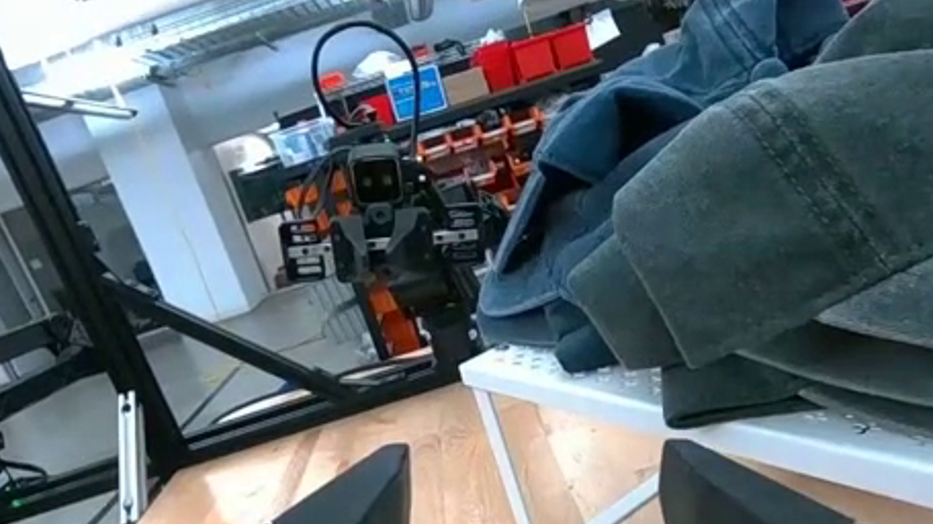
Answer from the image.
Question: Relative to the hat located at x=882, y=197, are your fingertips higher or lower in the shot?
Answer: Lower

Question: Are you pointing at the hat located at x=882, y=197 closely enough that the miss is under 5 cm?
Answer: No

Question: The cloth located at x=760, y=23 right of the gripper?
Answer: Yes

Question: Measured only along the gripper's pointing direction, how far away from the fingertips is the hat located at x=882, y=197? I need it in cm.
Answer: 7 cm

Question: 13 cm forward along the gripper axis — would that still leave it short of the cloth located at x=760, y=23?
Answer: Yes

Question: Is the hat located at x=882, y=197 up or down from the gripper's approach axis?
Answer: Up

